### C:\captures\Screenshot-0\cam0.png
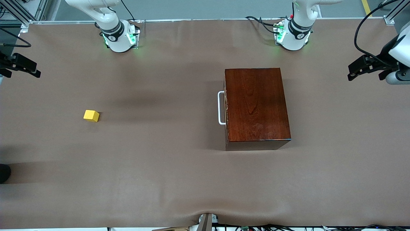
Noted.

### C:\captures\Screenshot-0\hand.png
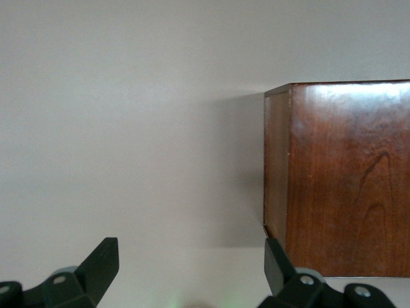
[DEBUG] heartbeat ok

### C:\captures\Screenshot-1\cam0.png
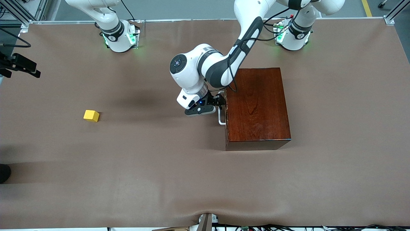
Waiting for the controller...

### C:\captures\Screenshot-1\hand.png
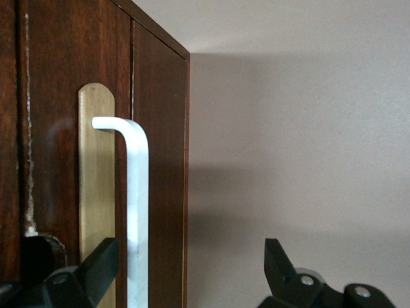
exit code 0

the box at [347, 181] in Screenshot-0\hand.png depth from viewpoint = 413 mm
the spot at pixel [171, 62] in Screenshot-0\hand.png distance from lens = 598 mm
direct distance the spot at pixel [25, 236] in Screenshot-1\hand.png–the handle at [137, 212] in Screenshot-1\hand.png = 54 mm
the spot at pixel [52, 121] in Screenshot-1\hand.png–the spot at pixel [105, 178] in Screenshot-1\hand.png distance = 50 mm
